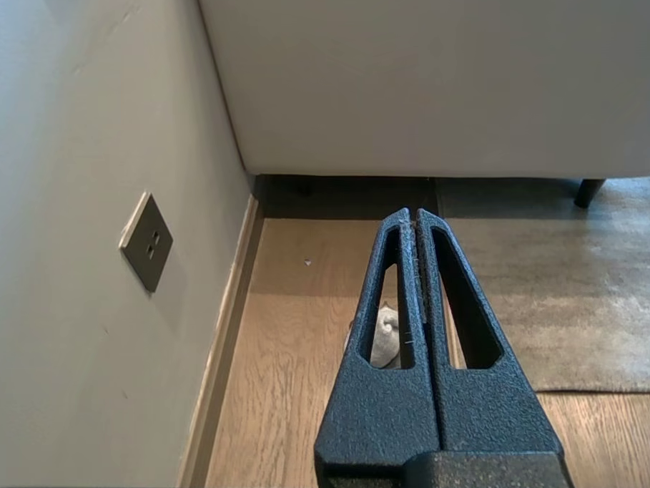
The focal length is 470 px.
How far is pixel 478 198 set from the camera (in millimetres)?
1056

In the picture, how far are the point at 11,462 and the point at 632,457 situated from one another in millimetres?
796

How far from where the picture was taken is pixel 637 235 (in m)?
0.952

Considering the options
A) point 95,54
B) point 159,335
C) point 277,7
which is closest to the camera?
point 95,54

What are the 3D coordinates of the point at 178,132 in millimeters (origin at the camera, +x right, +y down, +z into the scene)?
(-192, -147, 645)

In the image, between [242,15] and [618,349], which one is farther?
[618,349]

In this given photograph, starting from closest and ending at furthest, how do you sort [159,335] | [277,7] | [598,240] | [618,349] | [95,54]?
1. [95,54]
2. [159,335]
3. [277,7]
4. [618,349]
5. [598,240]

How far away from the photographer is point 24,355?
0.371 metres

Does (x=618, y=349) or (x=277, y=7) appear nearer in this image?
(x=277, y=7)

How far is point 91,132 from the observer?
45.1 cm

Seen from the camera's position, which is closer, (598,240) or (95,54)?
(95,54)

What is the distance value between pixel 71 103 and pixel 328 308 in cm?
58.5

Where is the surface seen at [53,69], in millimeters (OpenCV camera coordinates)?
(-215, -140, 400)

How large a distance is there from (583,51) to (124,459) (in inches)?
32.86

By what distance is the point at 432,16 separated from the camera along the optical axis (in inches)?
26.80

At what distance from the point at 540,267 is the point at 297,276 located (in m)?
0.496

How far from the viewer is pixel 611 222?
0.982 m

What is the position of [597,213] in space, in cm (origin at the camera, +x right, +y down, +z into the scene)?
(61.6, -6.9, 100.1)

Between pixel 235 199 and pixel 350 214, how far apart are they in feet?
0.902

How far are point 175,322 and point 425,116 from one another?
1.718ft

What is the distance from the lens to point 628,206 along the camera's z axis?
101.1cm

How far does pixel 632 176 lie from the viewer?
2.848 feet

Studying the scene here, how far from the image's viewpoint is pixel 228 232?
0.867m
